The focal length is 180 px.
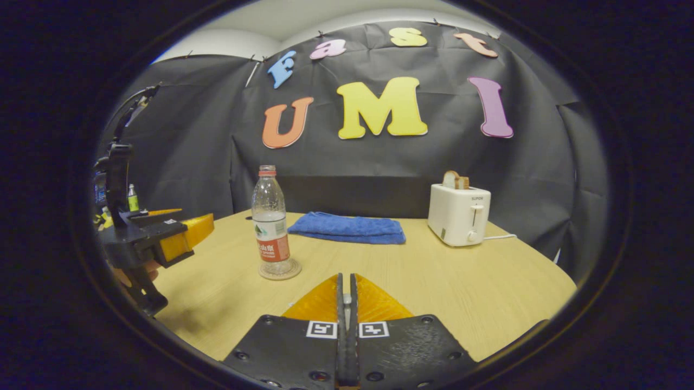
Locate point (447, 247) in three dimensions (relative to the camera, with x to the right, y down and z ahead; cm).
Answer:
(26.3, 14.8, 38.9)

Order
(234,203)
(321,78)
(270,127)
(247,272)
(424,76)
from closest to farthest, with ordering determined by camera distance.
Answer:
(247,272), (424,76), (321,78), (270,127), (234,203)

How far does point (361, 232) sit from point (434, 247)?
0.206 metres

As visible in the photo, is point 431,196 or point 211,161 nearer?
point 431,196

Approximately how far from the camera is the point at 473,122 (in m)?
0.446

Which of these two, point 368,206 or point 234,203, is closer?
point 368,206

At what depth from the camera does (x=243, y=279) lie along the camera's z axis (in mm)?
253

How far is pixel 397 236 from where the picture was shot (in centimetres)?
45.2

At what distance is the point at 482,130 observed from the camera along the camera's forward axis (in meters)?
0.434

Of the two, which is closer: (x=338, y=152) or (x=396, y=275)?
(x=396, y=275)

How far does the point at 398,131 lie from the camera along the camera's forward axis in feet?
1.917

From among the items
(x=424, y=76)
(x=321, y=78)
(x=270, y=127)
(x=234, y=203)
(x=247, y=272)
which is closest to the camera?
(x=247, y=272)

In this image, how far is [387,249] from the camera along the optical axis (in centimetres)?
41.3

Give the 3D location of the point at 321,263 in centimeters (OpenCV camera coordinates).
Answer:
(-5.7, 15.9, 34.7)

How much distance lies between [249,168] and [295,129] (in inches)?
14.33

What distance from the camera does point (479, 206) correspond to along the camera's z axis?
1.107 ft

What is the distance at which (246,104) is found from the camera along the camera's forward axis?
2.722ft

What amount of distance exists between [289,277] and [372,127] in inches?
24.50

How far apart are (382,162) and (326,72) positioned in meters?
0.644

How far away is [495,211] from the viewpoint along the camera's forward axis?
49.3 centimetres

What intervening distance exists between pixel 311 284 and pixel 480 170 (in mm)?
656

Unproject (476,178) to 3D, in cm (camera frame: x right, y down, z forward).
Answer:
(46.8, -8.4, 50.4)

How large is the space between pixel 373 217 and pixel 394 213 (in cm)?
8.5
